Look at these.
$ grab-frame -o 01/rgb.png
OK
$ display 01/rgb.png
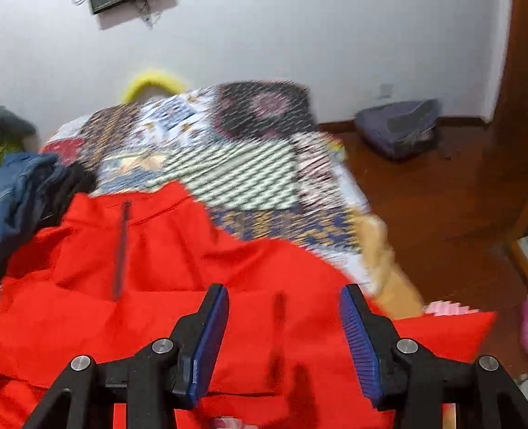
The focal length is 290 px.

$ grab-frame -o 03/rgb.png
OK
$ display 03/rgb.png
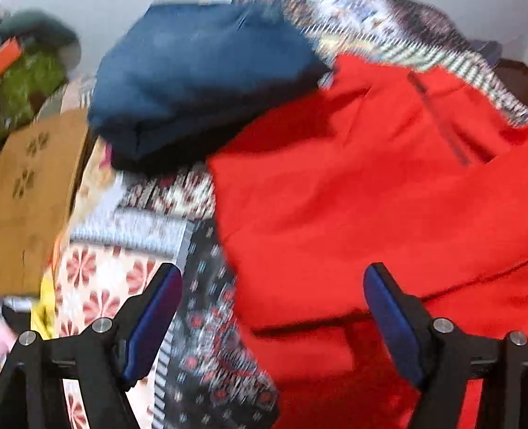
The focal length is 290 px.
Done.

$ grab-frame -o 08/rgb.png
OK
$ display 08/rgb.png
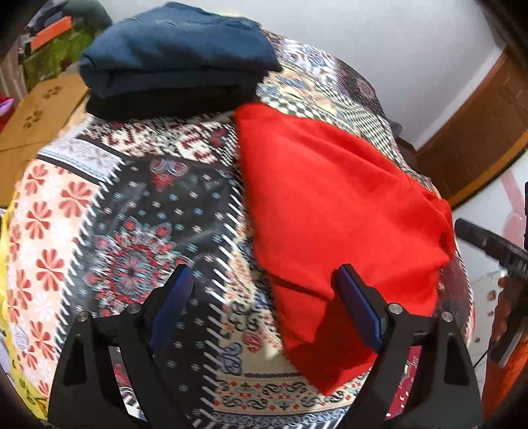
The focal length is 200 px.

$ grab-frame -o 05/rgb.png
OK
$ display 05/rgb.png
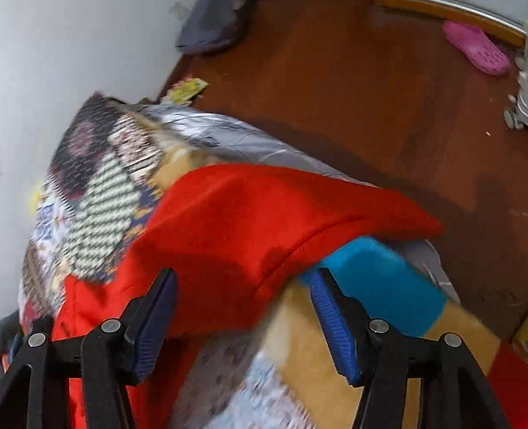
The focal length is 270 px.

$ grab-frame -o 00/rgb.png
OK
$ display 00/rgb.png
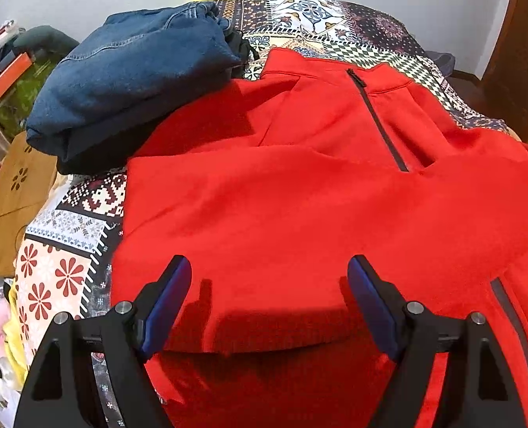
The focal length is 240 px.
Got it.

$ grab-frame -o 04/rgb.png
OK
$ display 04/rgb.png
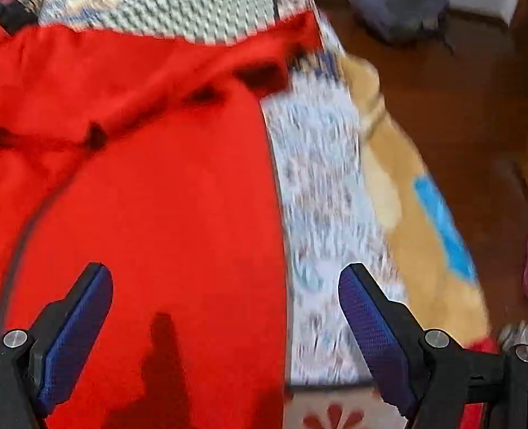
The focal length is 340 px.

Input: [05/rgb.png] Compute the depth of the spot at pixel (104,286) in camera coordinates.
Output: About 324 mm.
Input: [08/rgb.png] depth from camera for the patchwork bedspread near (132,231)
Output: Approximately 146 mm.
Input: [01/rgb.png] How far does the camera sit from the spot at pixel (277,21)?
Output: About 1106 mm from the camera.
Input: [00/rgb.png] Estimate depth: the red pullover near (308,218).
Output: 175 mm.
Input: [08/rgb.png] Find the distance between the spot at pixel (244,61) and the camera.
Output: 163 mm or so.
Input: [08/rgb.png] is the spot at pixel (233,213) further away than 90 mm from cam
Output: yep
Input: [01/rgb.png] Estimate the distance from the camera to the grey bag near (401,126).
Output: Close to 1191 mm.
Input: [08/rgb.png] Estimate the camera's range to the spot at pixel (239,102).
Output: I'd say 251 mm.
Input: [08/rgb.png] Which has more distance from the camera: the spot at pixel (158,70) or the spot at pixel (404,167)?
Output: Looks like the spot at pixel (404,167).
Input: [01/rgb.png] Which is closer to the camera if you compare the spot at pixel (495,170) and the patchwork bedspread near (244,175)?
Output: I'd say the patchwork bedspread near (244,175).
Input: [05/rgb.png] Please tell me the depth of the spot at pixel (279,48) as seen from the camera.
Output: About 917 mm.
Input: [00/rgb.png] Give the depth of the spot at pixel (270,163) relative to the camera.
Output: Roughly 195 mm from the viewpoint.
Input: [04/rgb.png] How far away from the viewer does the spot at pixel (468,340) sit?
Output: Maybe 199 mm.
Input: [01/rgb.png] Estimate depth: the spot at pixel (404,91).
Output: I'd say 1381 mm.
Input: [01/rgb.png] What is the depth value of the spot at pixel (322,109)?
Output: About 1465 mm from the camera.
